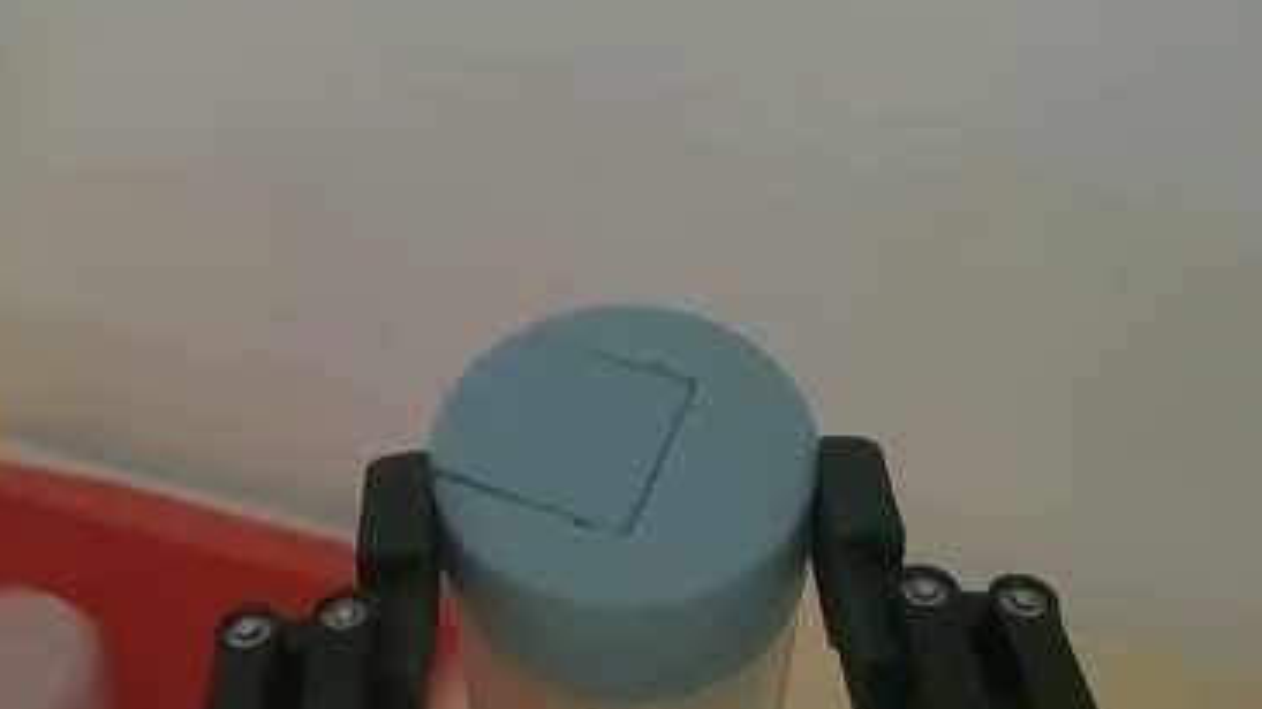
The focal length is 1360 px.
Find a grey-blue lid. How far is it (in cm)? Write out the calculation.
Location: (624, 451)
Opposite edges: (622, 309), (622, 700)
Size in pixels = 700 - 309 = 391 px
True size ≈ 4.9 cm
Distance from the camera = focal length · true size / size in pixels = 1360 · 4.9 / 391 = 17.0 cm
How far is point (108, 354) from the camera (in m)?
0.49
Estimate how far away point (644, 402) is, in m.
0.17
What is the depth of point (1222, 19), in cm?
31.1
